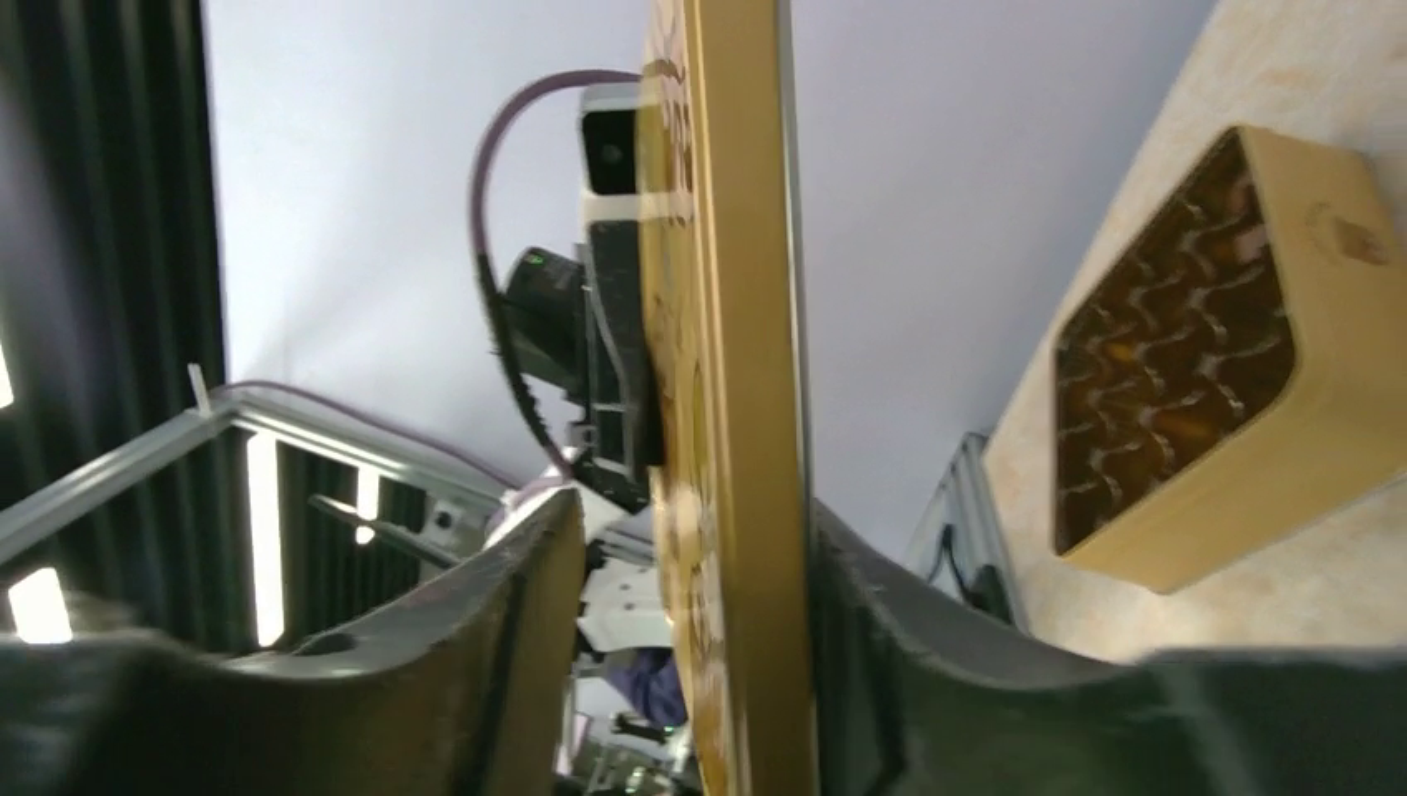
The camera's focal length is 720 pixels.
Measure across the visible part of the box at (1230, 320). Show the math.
Real span ≈ 21.0 cm
Edge pixels: (1230, 130), (1230, 561)
Span in the image = 561 − 130 = 431 px
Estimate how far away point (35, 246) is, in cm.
180.7
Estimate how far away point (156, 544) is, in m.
2.736
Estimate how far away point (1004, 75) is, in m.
0.629
